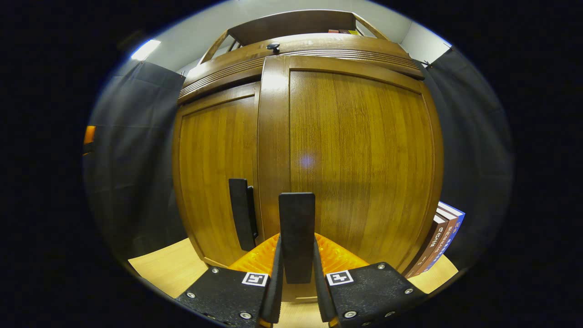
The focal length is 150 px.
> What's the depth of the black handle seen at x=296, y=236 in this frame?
Approximately 12.1 centimeters.
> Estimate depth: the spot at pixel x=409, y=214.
Approximately 17.3 centimeters.
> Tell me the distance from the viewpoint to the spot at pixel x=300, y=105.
Approximately 17.7 centimeters.
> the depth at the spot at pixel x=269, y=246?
Approximately 11.3 centimeters.
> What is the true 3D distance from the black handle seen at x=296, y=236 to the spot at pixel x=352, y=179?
Approximately 11.3 centimeters.
